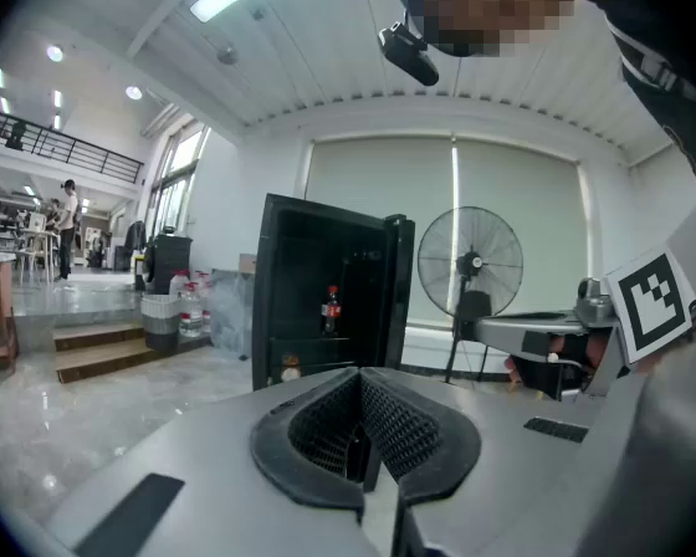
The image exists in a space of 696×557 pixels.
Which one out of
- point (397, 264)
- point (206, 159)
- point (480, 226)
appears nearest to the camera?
point (397, 264)

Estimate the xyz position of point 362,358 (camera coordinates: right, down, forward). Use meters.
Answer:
(0.047, 0.273, 0.609)

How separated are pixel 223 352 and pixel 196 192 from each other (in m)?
2.67

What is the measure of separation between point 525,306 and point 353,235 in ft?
6.90

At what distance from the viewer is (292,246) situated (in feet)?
2.40

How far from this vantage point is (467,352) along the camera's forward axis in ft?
4.88

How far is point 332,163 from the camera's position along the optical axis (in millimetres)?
2056

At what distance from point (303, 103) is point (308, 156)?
2.242 feet

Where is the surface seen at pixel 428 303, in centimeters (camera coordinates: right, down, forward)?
(80.7, 26.0, 179.5)

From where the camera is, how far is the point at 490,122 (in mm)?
1355

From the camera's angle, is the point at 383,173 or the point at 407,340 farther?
the point at 383,173

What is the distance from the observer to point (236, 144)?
2.21 metres

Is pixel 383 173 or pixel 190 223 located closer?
pixel 383 173

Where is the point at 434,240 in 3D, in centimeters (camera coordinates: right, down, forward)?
(58.2, -25.6, 118.3)

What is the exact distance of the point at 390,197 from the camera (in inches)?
73.52

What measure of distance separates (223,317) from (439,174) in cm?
261.0

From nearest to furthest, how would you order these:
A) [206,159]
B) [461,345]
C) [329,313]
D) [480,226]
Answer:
[329,313]
[480,226]
[461,345]
[206,159]

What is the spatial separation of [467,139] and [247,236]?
9.360ft

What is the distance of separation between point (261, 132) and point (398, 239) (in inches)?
109.70

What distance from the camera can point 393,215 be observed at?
52.8 centimetres

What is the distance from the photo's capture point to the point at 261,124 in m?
2.07

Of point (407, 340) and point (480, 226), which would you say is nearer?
point (480, 226)

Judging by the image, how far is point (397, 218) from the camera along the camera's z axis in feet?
1.69
